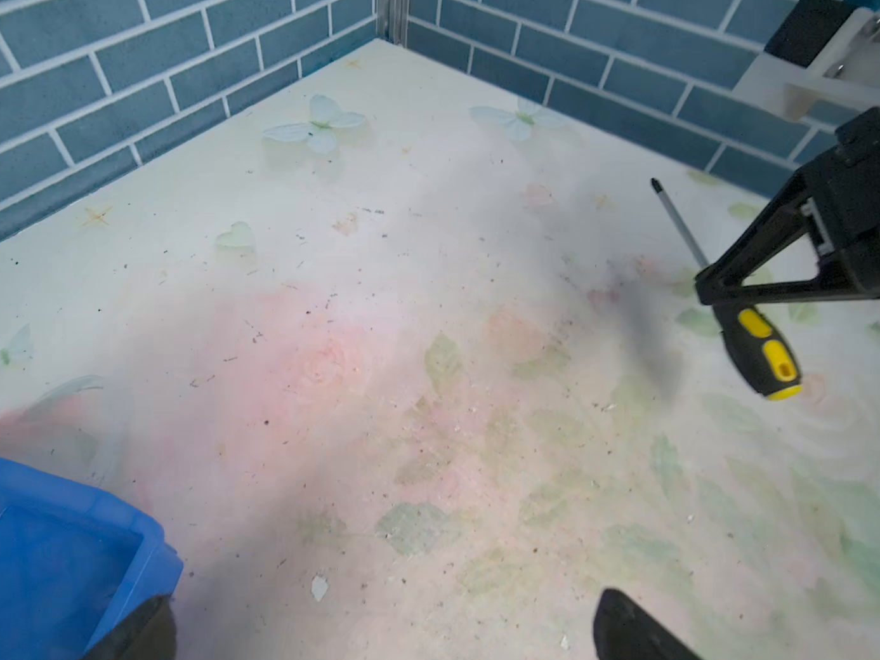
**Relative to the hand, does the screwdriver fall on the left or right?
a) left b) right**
b) right

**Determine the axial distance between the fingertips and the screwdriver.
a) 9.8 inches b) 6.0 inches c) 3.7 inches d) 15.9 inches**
b) 6.0 inches

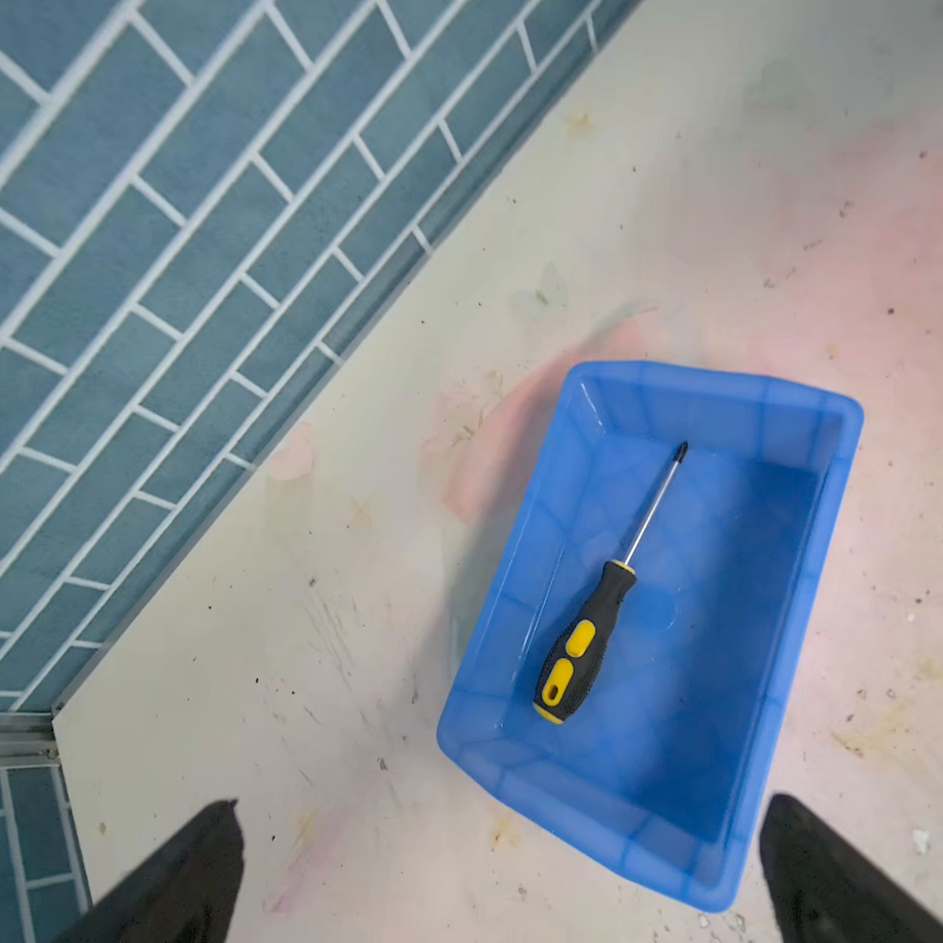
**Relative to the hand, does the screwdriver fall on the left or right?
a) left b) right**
b) right

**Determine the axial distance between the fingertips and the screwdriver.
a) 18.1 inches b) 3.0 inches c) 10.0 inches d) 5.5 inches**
d) 5.5 inches

